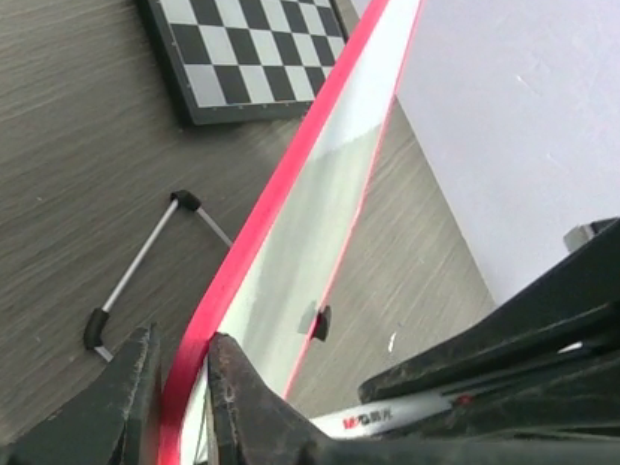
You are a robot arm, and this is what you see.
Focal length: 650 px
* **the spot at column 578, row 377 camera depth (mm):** 174
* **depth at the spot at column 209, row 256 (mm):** 493
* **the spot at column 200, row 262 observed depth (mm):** 483
